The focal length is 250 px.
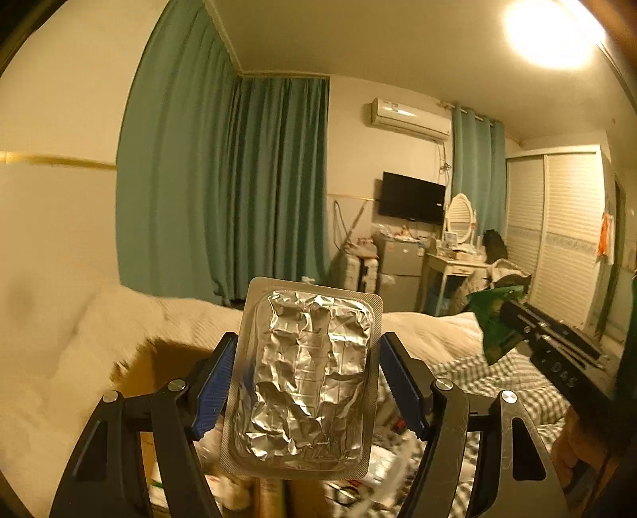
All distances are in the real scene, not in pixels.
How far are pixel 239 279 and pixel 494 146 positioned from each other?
10.925 ft

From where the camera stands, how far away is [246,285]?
2.413 metres

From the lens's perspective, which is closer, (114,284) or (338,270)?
(114,284)

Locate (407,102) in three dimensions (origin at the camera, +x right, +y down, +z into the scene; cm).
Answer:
(104.6, -179.7, 196.7)

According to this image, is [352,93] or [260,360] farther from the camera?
[352,93]

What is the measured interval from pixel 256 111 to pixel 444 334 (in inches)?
95.54

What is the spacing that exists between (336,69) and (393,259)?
76.77 inches

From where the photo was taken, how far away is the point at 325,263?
231.6 cm

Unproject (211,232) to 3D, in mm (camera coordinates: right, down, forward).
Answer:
(-773, -328, 1827)

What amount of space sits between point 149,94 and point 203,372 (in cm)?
121.0

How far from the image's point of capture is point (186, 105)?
105.3cm

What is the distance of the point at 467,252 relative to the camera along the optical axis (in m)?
2.125

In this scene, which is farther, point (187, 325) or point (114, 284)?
point (114, 284)

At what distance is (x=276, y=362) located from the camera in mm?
96

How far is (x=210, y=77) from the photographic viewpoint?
1229mm

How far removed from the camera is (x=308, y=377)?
0.094 meters

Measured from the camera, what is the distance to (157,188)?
983 millimetres

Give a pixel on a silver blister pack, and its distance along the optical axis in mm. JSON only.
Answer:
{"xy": [306, 378], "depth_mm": 94}
